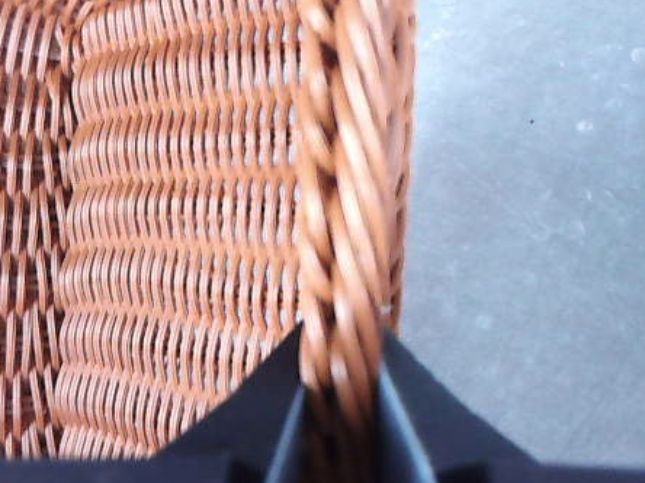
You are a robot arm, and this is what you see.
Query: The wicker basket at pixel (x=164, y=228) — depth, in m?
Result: 0.24
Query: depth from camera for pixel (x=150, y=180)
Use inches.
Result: 9
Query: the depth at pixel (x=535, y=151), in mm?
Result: 504
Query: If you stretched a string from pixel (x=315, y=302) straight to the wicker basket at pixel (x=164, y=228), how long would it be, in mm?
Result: 140
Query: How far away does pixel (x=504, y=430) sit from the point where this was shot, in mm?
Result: 429
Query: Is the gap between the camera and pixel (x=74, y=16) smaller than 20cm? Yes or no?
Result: No
